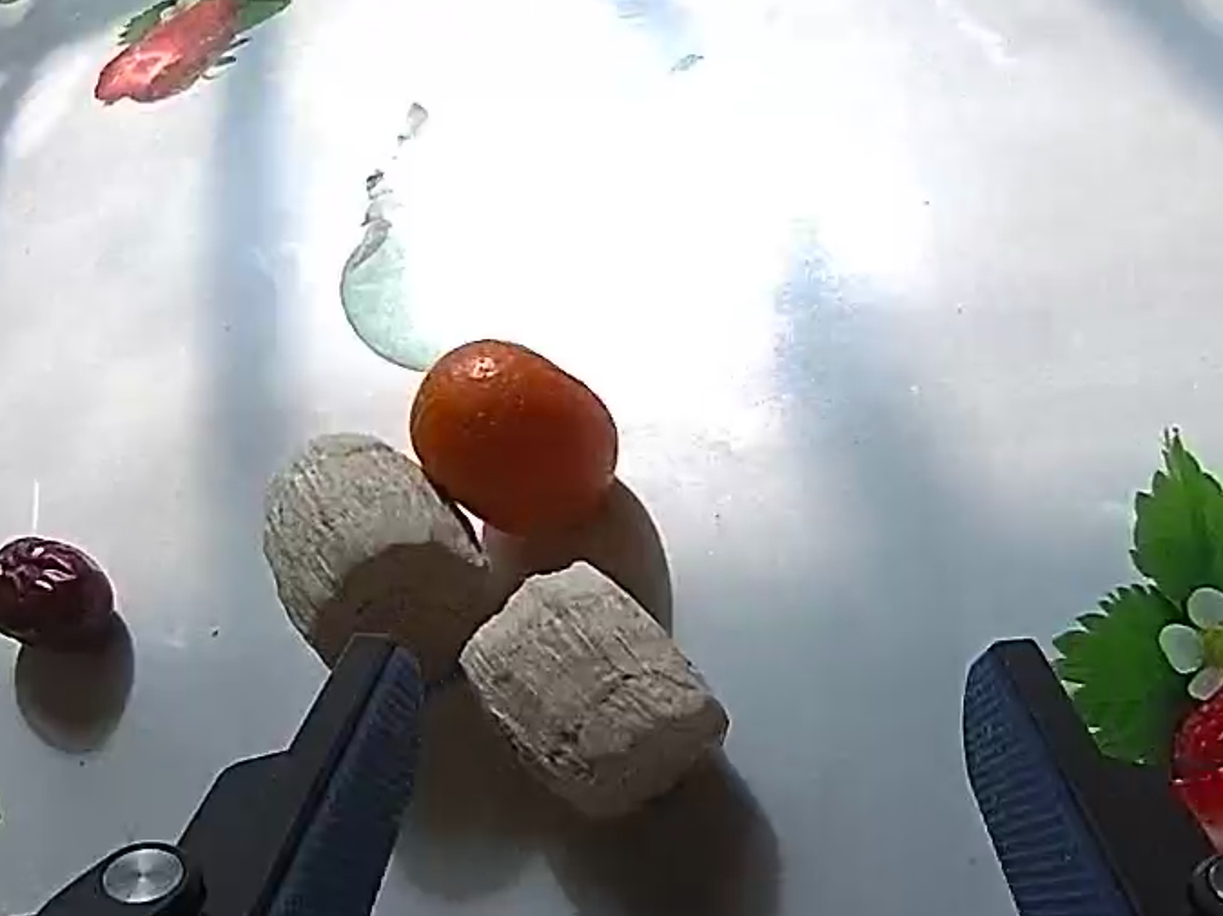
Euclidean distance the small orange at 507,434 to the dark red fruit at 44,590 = 9.8 cm
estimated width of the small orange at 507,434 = 3.4 cm
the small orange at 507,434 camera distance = 16.4 cm
